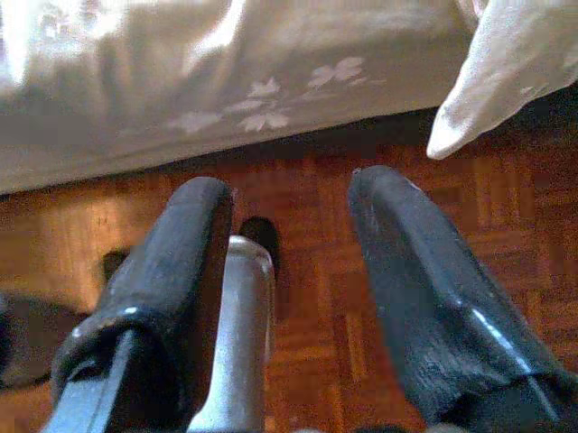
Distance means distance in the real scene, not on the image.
Query: Distance of the spot at pixel column 100, row 105 relative to the spot at pixel column 456, row 243?
Result: That's roughly 0.300 meters.
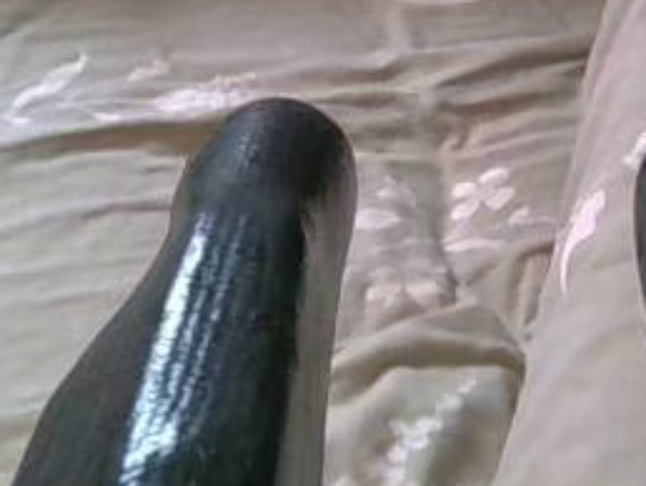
Query: Distance of the spot at pixel column 617, row 432 relative to the spot at pixel column 38, row 329?
Result: That's roughly 0.313 meters.
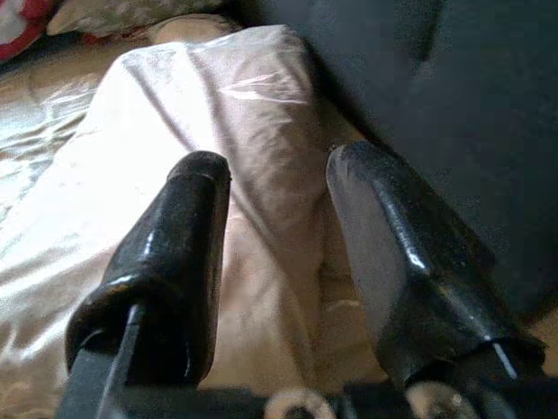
Query: Distance of the spot at pixel column 373, row 97 relative to the spot at pixel column 175, row 47?
Result: That's roughly 0.355 meters.
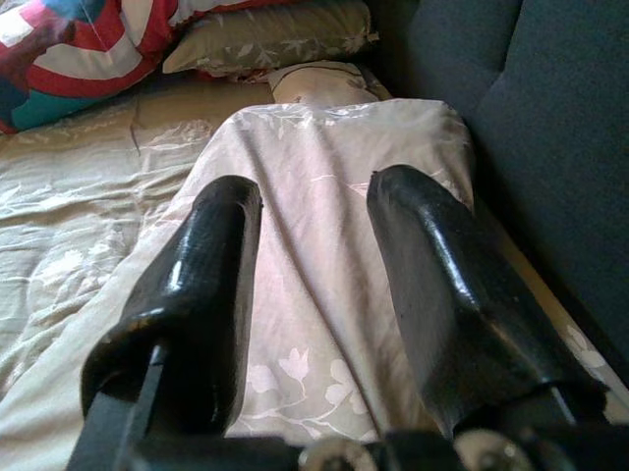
Query: Distance of the spot at pixel column 484, row 54 relative to the spot at pixel column 377, row 100?
Result: That's roughly 0.262 meters.
